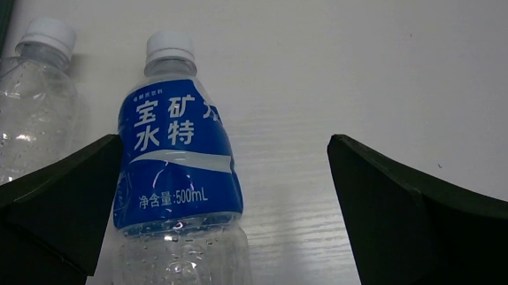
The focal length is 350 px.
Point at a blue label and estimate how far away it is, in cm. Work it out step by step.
Location: (178, 173)
Opposite edges: (160, 83), (179, 217)
Apparent size = sqrt((179 - 160)^2 + (217 - 83)^2) = 135 px
Actual size: about 6.6 cm
Distance = focal length * actual size / apparent size = 350 * 6.6 / 135 = 17.1 cm
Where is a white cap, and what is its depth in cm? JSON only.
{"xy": [52, 32], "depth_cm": 21.3}
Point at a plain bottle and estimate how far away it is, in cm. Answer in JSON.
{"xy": [9, 125], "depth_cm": 17.9}
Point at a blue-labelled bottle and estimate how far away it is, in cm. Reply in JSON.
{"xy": [178, 199], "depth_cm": 15.5}
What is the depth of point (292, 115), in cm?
23.7
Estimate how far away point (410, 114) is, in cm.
23.8
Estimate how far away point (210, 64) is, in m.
0.253
